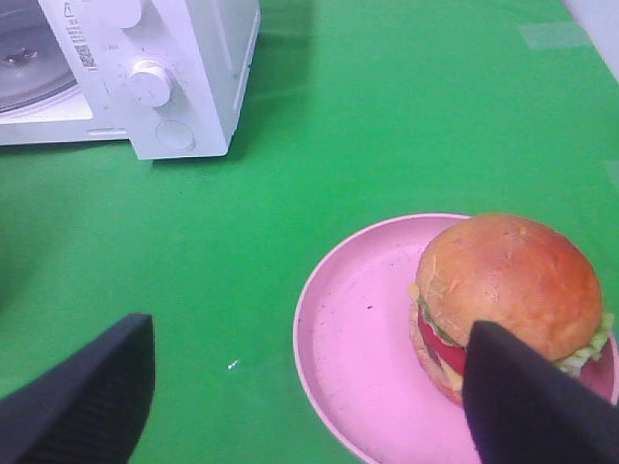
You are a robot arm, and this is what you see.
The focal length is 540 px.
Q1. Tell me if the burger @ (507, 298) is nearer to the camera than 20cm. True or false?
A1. False

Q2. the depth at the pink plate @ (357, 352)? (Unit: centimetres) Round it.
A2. 38cm

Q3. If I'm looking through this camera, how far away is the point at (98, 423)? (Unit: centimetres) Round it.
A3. 9cm

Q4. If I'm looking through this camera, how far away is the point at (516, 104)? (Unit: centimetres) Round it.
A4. 55cm

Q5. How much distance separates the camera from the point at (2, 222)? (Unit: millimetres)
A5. 519mm

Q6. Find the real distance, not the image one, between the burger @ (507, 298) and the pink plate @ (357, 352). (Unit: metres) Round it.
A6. 0.14m

